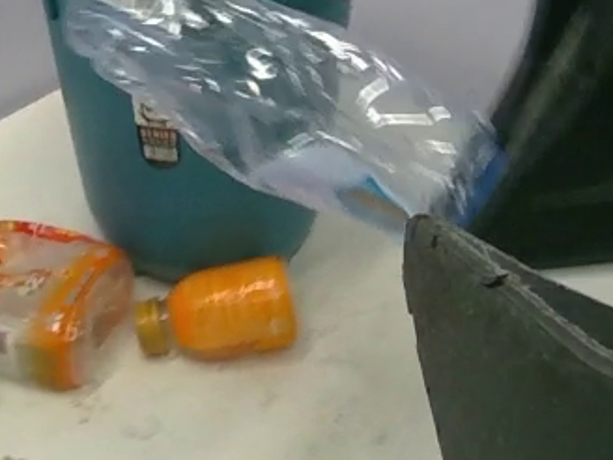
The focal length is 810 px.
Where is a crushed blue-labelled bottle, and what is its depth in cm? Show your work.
Pixel: (290, 101)
Edge pixels: (66, 1), (487, 195)
Apparent span = √((487 - 66)² + (195 - 1)²) = 464 px
Actual span ≈ 15.6 cm
Depth = focal length · actual span / apparent span = 810 · 15.6 / 464 = 27.2 cm
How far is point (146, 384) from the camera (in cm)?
58.6
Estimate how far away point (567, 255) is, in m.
0.25
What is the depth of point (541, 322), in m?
0.09
